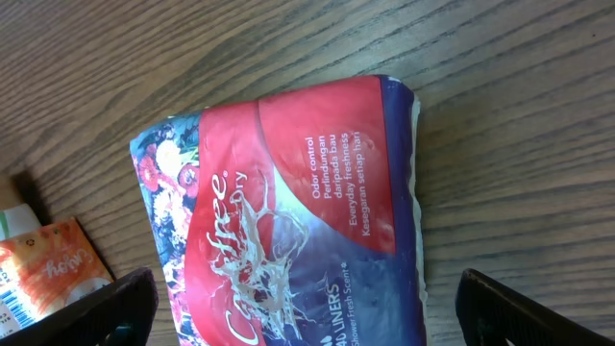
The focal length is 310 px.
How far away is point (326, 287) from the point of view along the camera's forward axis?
12.1 cm

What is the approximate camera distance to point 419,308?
122 millimetres

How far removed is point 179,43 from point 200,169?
9.6 centimetres

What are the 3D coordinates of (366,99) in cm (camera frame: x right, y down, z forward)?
(2.2, -2.5, 10.9)

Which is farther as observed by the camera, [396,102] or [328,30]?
[328,30]

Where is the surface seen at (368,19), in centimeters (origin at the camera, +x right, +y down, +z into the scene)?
(3.1, -7.3, 14.9)

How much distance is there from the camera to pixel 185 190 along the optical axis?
13.2 centimetres

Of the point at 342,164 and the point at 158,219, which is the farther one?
the point at 158,219

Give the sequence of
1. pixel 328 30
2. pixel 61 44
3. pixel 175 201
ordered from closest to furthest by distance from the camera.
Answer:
pixel 175 201
pixel 328 30
pixel 61 44

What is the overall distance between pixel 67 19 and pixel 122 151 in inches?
3.57

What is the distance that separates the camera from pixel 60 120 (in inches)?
8.71

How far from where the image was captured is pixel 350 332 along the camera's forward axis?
0.400ft

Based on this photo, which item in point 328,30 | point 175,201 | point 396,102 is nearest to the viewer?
point 396,102

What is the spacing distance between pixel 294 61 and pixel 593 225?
161 millimetres

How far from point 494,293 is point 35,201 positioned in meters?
0.314

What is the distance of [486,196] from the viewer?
5.94 inches

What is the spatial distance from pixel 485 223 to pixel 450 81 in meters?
0.072

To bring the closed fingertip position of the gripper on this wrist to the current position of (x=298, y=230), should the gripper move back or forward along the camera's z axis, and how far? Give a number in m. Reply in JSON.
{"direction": "forward", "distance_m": 0.027}

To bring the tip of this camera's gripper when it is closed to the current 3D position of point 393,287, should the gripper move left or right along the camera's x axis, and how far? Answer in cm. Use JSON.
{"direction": "right", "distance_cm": 3.3}

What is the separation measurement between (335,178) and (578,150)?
0.112 m

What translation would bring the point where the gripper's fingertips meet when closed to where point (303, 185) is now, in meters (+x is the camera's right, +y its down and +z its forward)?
(0.000, -0.029, 0.023)

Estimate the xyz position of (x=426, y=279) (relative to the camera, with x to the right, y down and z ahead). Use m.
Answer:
(0.066, 0.058, 0.169)

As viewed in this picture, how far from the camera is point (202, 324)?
0.144 metres

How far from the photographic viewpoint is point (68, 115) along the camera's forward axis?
8.57 inches

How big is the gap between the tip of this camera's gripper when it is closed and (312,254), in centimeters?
2.6

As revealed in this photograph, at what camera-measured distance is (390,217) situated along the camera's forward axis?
112 mm

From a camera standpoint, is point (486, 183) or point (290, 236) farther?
point (486, 183)
